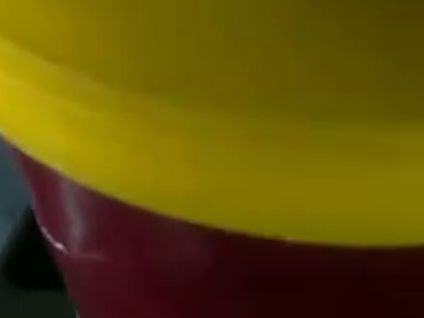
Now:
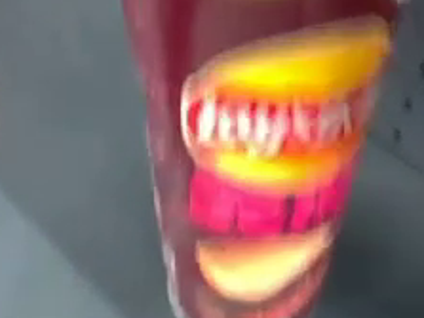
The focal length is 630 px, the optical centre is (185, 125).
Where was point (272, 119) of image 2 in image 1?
moved
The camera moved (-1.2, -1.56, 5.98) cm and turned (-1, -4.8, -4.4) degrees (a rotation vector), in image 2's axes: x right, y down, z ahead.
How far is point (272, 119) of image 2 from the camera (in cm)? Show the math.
Match in image 1: it moved, so can't triangulate
Depth: about 13.3 cm
